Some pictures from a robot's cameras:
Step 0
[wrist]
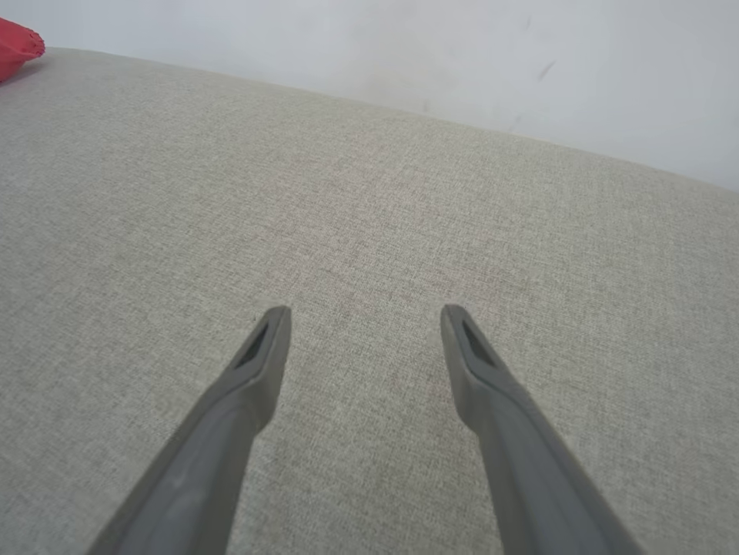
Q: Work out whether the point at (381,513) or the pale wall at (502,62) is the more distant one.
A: pale wall at (502,62)
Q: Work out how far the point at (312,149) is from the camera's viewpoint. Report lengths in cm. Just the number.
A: 23
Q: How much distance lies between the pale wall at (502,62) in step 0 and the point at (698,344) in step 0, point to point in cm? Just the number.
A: 33
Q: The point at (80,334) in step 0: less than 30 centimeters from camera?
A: Yep.
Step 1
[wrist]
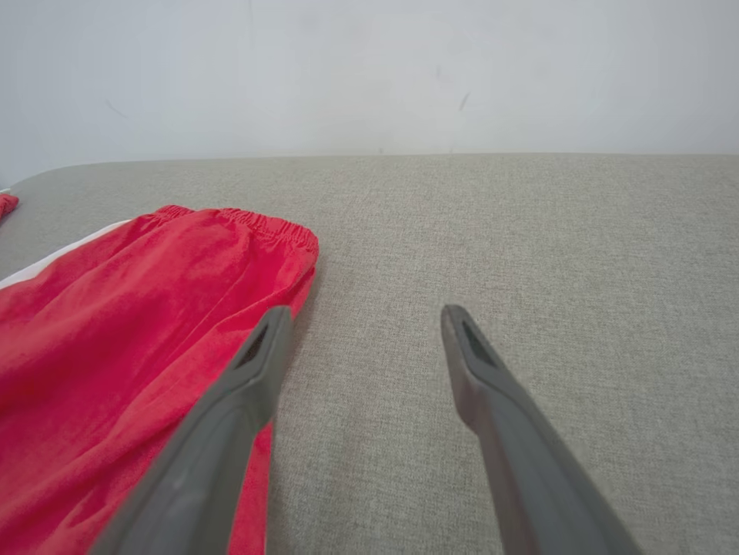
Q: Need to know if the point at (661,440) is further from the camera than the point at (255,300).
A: Nope.
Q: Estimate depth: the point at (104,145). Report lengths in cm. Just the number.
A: 68
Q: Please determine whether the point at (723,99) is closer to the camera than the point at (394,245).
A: Nope.
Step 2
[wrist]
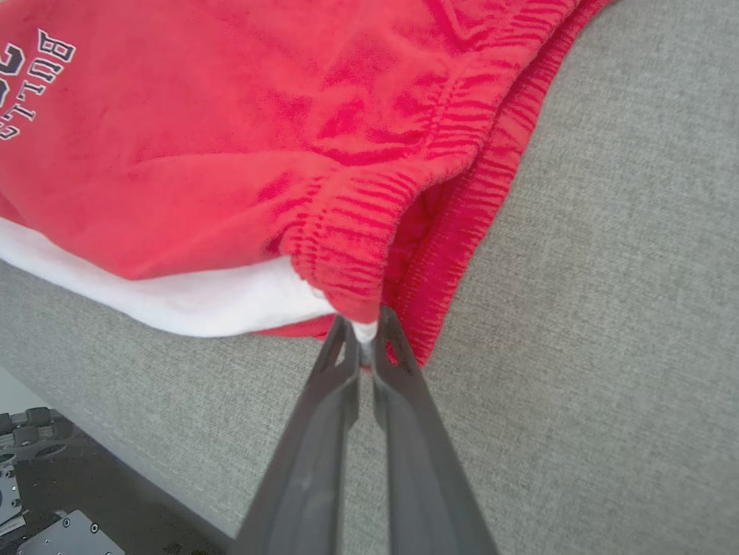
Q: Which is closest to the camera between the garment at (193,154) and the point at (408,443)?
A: point at (408,443)
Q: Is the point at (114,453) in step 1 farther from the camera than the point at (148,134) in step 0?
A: Nope.
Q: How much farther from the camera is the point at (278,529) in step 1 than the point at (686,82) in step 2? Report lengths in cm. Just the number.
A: 4
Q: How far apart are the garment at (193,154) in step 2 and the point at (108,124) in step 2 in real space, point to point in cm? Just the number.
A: 6
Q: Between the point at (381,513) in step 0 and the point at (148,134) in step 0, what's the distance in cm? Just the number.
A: 25
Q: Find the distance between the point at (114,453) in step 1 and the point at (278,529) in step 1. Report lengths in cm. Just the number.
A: 7
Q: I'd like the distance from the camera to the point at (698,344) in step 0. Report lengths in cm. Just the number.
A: 15
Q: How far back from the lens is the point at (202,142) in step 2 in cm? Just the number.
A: 14
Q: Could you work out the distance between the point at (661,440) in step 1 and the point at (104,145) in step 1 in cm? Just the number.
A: 86
